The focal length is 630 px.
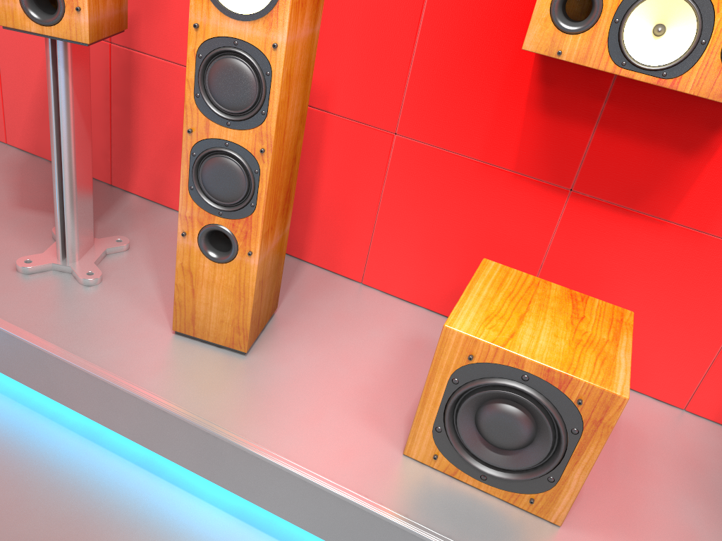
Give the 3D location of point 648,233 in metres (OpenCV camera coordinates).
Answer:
(0.73, -0.09, 1.59)

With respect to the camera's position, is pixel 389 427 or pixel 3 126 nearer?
pixel 389 427

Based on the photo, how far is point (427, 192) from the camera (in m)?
1.79

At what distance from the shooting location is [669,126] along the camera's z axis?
1.48 meters

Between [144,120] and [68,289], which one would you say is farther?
[144,120]

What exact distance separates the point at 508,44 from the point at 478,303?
2.23 feet

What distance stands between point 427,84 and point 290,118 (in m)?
0.47

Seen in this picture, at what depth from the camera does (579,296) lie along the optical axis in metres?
1.43

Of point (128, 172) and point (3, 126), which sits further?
point (3, 126)

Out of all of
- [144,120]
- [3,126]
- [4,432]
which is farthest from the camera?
[3,126]

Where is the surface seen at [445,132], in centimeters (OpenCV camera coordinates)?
(23, -38, 170)

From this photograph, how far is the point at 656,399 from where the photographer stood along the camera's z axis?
176 centimetres

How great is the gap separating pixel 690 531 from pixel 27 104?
242 cm

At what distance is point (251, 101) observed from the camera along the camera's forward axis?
1.27 metres

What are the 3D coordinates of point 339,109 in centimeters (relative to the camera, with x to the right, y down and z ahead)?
(-6, -46, 179)

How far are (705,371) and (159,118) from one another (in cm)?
180

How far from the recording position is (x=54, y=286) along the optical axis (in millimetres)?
1681

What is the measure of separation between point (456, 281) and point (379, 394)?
0.48 m

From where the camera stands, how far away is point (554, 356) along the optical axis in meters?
1.20

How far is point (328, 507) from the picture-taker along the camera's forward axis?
1.30 meters

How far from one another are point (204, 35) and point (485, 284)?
2.57 ft

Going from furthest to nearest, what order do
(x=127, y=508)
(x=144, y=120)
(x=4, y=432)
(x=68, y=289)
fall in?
(x=144, y=120), (x=68, y=289), (x=4, y=432), (x=127, y=508)

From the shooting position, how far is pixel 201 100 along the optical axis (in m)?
1.30
